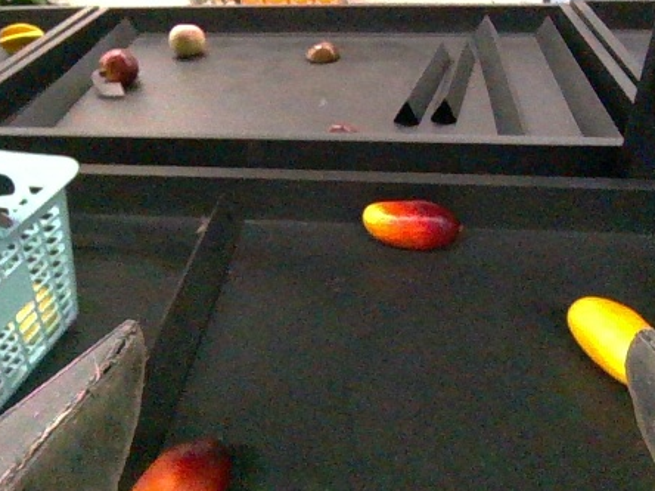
Along the depth axis, pixel <509, 279> lies beyond the yellow fruit located at <605, 332> by 135 millimeters.
The depth of pixel <360, 255> is 771 millimeters.
Measured from the camera, pixel <183, 366> is 615 millimeters away.
Comparing pixel <251, 322> and pixel <28, 404>, the more distant object is pixel <251, 322>.
Of pixel <487, 451> and pixel <553, 339>, the camera is farther from pixel <553, 339>.
As the crow flies, the yellow fruit located at <605, 332> to pixel <509, 279> is 153 millimeters.
In the real scene, pixel <487, 451> and pixel <360, 255> are separated by 306 millimeters, point to point.
